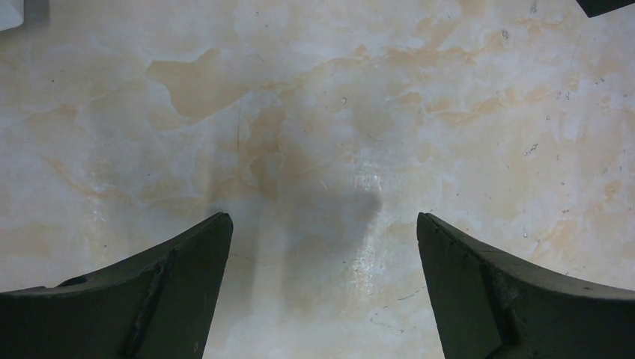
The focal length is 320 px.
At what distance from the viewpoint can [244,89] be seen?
0.150m

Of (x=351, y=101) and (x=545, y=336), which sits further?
(x=351, y=101)

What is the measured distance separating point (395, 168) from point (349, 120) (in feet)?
0.118

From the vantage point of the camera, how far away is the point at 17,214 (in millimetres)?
134

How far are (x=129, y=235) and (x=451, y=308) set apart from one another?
0.137 metres

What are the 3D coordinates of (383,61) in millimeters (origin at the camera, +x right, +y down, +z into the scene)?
(31, -60, 165)

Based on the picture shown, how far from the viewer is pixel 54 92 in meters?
0.132

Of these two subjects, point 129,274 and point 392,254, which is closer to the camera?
point 129,274

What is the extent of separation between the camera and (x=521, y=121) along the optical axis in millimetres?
189

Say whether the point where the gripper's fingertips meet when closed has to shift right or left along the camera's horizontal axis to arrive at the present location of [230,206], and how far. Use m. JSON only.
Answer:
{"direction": "left", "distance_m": 0.044}

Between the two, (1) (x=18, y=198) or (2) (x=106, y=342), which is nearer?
(2) (x=106, y=342)

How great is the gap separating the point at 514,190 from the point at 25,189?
246mm

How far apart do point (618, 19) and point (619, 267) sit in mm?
163

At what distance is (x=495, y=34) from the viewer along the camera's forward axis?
178 millimetres

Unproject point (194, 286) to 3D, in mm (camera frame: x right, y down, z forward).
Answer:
(-43, 36, 108)

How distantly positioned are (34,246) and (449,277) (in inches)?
6.62

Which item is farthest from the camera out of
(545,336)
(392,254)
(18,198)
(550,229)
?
(550,229)

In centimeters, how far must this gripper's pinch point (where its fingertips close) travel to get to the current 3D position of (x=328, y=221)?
1.8

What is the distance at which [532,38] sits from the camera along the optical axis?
0.185m

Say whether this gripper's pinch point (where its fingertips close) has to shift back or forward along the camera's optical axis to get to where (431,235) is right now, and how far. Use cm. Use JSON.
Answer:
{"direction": "back", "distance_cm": 2.0}

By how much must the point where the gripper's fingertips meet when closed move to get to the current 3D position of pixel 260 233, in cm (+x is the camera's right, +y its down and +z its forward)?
(-3.1, 0.7, 1.0)

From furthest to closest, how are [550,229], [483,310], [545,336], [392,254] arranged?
[550,229]
[392,254]
[483,310]
[545,336]

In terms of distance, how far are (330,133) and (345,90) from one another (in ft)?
0.074

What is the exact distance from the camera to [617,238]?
0.716 ft

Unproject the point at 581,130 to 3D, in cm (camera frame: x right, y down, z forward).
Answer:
(16.2, -3.1, 20.1)

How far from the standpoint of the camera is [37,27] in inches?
5.05

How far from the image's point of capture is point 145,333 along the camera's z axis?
0.079m
